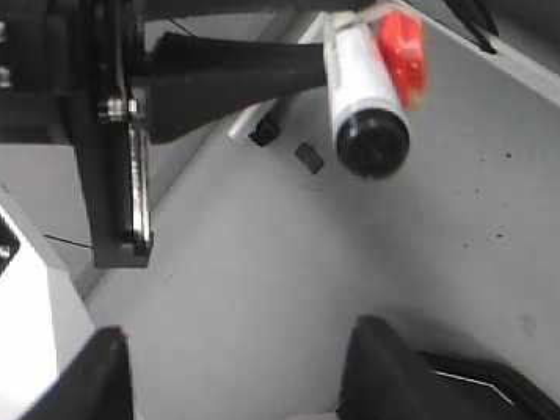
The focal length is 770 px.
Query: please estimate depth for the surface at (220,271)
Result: ~1.37 m.
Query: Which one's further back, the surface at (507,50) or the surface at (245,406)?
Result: The surface at (245,406).
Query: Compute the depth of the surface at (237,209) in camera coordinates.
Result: ~1.38 m.
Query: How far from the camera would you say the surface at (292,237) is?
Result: ~1.31 m.
